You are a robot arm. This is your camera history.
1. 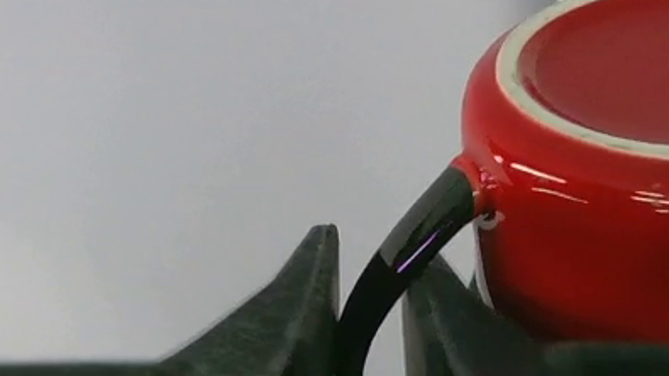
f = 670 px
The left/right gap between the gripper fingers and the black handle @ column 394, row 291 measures 0.004 m to the right.
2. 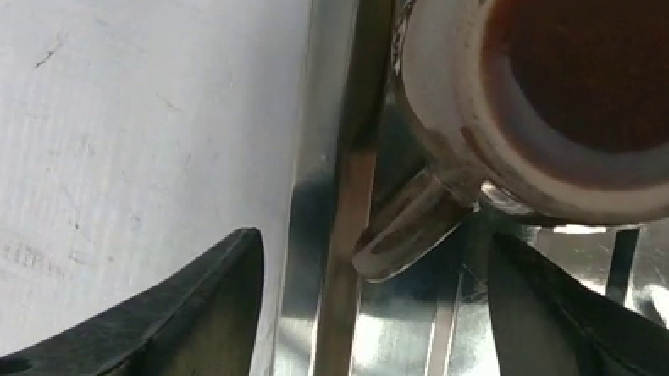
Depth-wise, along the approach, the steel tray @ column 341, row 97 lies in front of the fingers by 0.034 m.
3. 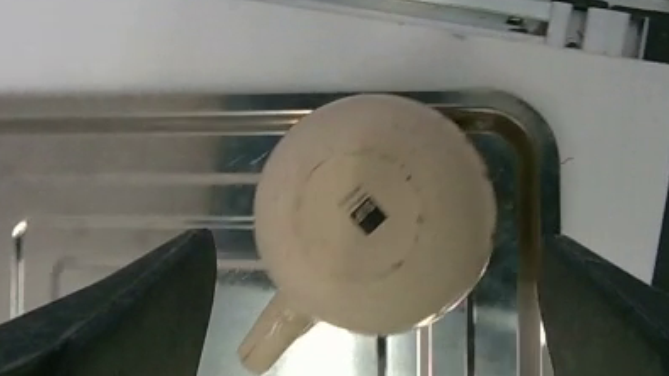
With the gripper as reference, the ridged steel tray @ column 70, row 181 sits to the left.
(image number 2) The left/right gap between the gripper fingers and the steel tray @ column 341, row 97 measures 0.008 m to the left.
